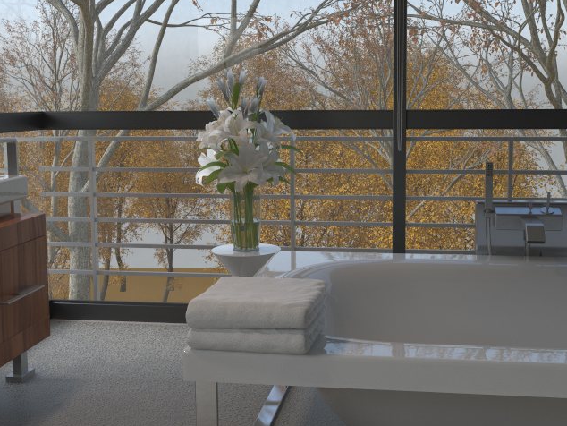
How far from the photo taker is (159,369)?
342 cm

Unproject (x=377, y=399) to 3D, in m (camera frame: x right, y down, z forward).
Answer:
(0.27, 0.53, 2.26)

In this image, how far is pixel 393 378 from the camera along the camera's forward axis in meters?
1.97

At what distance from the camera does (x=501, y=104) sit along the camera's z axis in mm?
18263

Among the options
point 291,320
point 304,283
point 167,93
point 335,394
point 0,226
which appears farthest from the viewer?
point 167,93

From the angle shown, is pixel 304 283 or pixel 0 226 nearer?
pixel 304 283

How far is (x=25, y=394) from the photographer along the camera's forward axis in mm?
3161

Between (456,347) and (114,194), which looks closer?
(456,347)

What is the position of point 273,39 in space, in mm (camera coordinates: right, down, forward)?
(-194, -3293, 14993)

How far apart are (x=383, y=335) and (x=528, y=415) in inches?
34.8

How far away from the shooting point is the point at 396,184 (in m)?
3.78

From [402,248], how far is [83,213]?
14.3m

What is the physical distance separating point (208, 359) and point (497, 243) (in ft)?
5.28

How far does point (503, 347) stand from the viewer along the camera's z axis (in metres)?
2.02

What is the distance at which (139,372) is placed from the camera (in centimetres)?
338

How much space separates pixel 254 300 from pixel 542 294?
142 cm

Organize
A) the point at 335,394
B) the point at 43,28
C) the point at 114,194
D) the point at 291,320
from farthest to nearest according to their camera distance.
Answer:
1. the point at 114,194
2. the point at 43,28
3. the point at 335,394
4. the point at 291,320

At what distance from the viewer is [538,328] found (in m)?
2.95

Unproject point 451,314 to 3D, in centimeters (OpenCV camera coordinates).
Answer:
(64, 39, 302)

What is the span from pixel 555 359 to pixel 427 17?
52.2 ft

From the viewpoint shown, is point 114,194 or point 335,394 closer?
point 335,394

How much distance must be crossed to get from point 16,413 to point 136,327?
1.11 meters

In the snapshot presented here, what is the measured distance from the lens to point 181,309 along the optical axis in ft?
13.4
